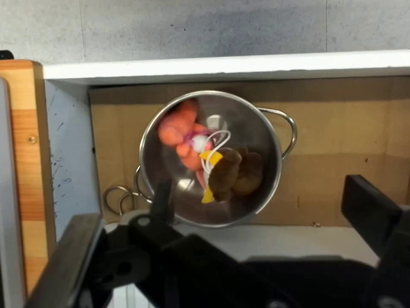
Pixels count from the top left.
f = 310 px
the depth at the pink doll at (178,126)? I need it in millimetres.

The depth is 281 millimetres.

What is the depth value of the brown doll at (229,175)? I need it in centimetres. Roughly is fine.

About 27 centimetres.

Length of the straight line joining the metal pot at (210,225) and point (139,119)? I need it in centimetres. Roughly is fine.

13 centimetres

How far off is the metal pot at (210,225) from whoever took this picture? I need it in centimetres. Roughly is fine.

It's roughly 28 centimetres from the lens.

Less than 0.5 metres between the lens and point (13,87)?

Yep.

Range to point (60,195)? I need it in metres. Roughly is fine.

The camera is 0.28 metres from point (60,195).

